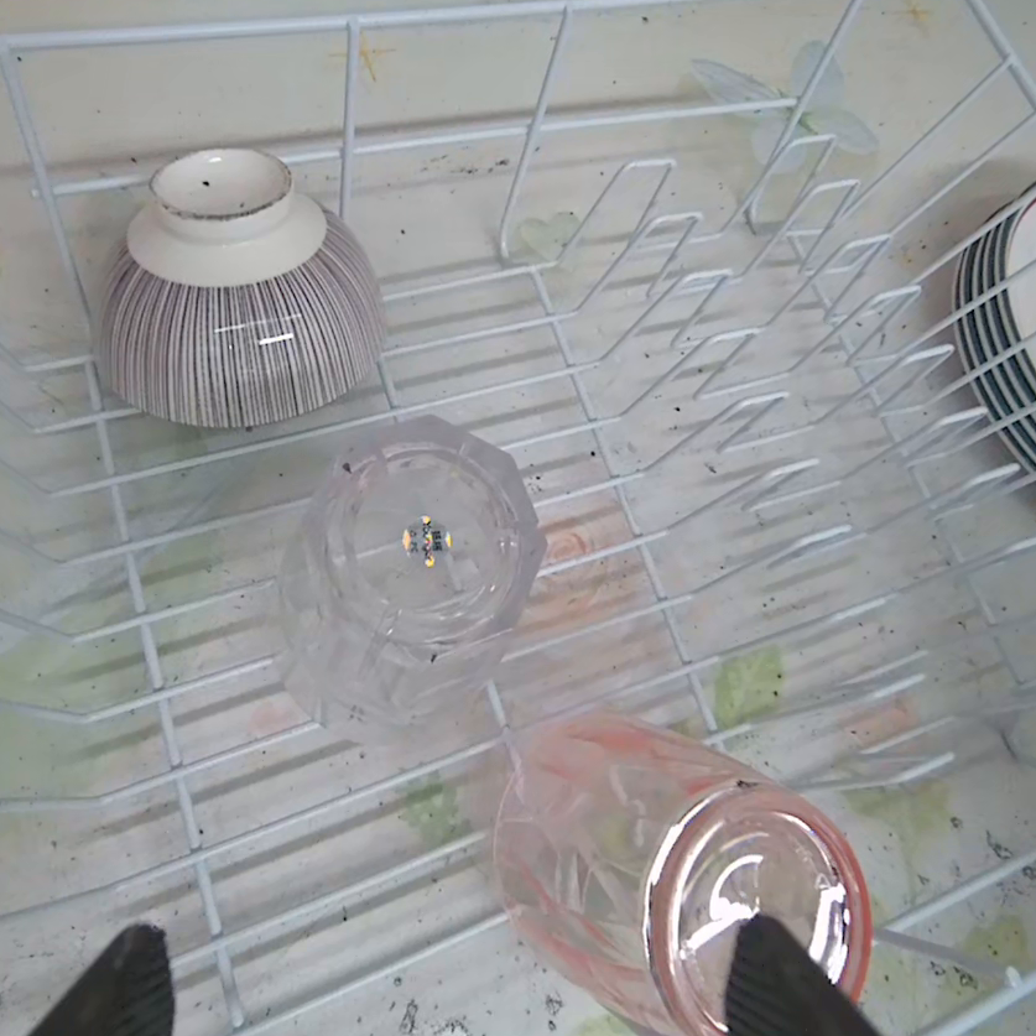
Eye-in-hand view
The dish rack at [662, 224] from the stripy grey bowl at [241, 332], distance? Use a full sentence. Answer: A string stretched from the dish rack at [662, 224] to the stripy grey bowl at [241, 332] would measure 24.7 cm.
